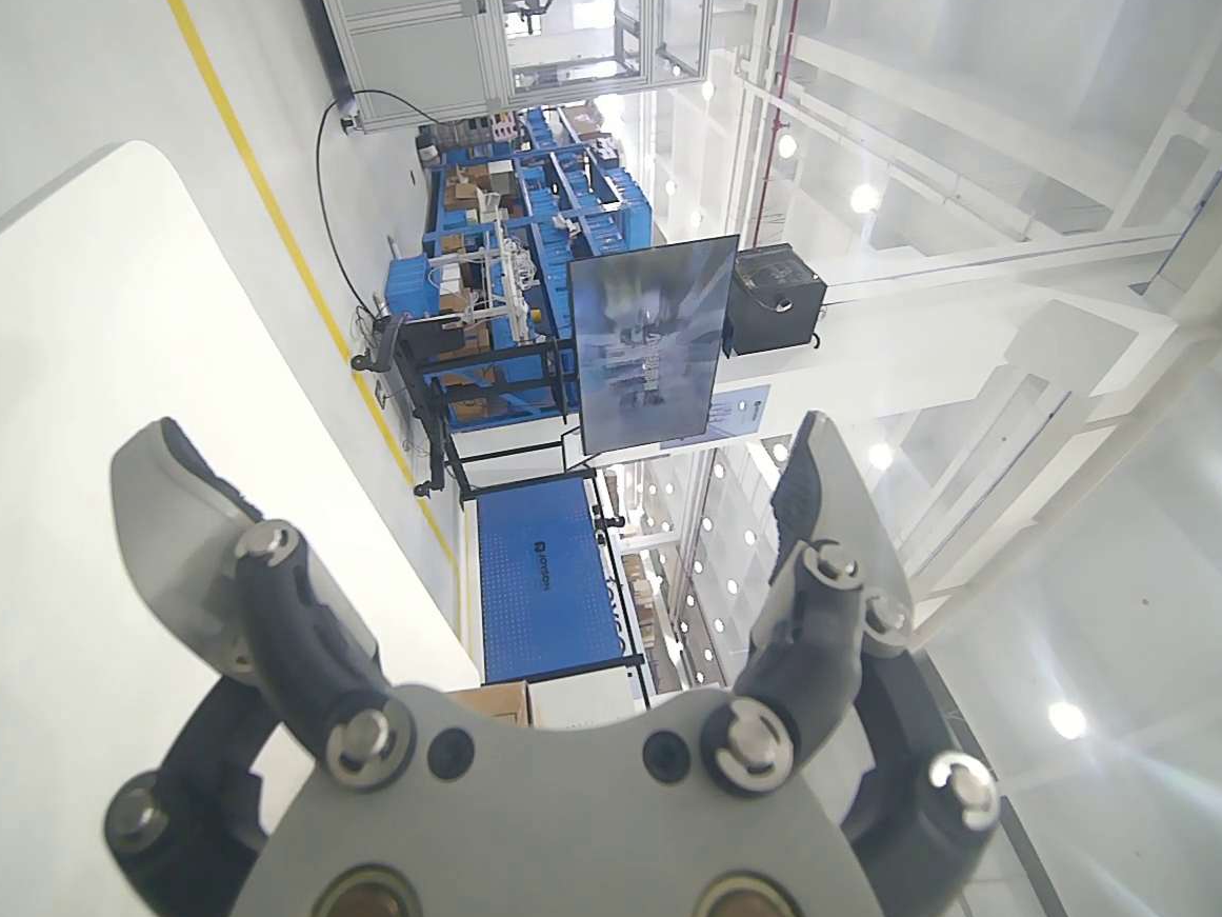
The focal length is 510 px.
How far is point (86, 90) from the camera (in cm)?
99.2
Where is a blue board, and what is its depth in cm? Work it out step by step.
Location: (542, 581)
Edges: (527, 486), (554, 670)
Apparent span = sqrt((554 - 527)**2 + (670 - 486)**2) = 186 px
Actual span ~ 144.8 cm
Distance = focal length * actual span / apparent span = 510 * 144.8 / 186 = 397.0 cm
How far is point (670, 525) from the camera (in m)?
6.350
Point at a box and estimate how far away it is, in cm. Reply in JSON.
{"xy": [500, 701], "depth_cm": 38.1}
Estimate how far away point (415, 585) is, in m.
0.670
